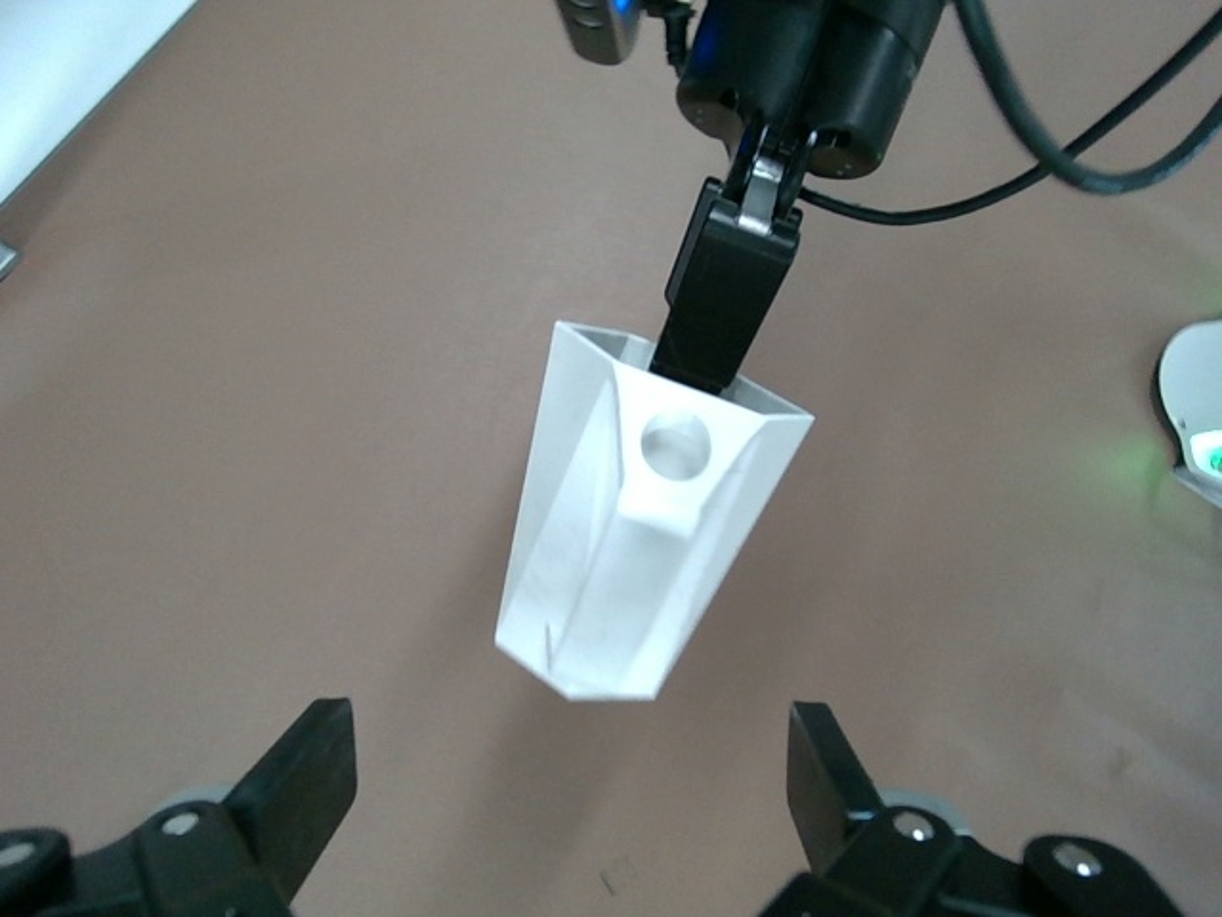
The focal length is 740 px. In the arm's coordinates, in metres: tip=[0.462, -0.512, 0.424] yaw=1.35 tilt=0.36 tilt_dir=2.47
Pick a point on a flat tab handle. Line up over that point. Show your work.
Flat tab handle: pixel (673, 467)
Spot straight below the gripper: (519, 672)
Gap right in the image ≈ 0.049 m
Gap up in the image ≈ 0.088 m
Image right, in the arm's axes = (cos(yaw), sin(yaw)) = (cos(1.35), sin(1.35)) = (0.219, 0.976)
Image up, in the arm's axes = (-sin(yaw), cos(yaw)) = (-0.976, 0.219)
Move = gap right × image right + gap up × image up = 0.049 × (0.219, 0.976) + 0.088 × (-0.976, 0.219) = (-0.075, 0.067) m
Target = tip + move = (0.462, -0.512) + (-0.075, 0.067) = (0.387, -0.445) m
Distance to move = √((-0.075)² + 0.067²) = 0.101 m
Already lined up (within 0.02 m)? 0.101 ≥ 0.02, so no
